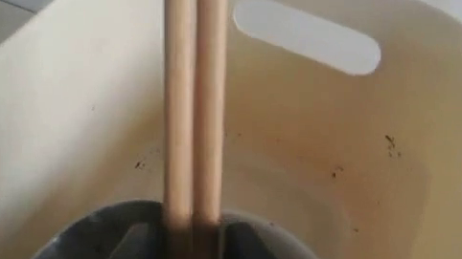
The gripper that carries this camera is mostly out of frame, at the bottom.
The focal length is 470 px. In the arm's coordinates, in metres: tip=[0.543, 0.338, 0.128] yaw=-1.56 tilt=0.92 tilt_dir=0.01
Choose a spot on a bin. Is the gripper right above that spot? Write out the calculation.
Bin: pixel (420, 204)
Where the gripper would land: (194, 258)
Gap right in the image ≈ 0.104 m
Gap up in the image ≈ 0.050 m
Image right, in the arm's axes = (cos(yaw), sin(yaw)) = (cos(-1.56), sin(-1.56)) = (0.011, -1.000)
Image up, in the arm's axes = (-sin(yaw), cos(yaw)) = (1.000, 0.011)
Move = gap right × image right + gap up × image up = 0.104 × (0.011, -1.000) + 0.050 × (1.000, 0.011) = (0.051, -0.103) m
New position = tip + move = (0.543, 0.338) + (0.051, -0.103) = (0.594, 0.235) m
Length of the move = √(0.051² + (-0.103)²) = 0.115 m
Lined up (within 0.02 m)? 0.115 ≥ 0.02, so no
